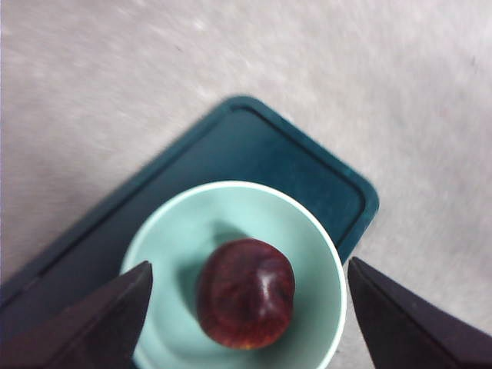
Operator: how wide is the plum, more than 0.03m? Yes or no?
Robot: Yes.
Operator: How far is it from the bowl at [308, 254] over to the plum at [246, 304]? Reply in plain English.
Robot: Estimated: 0.056m.
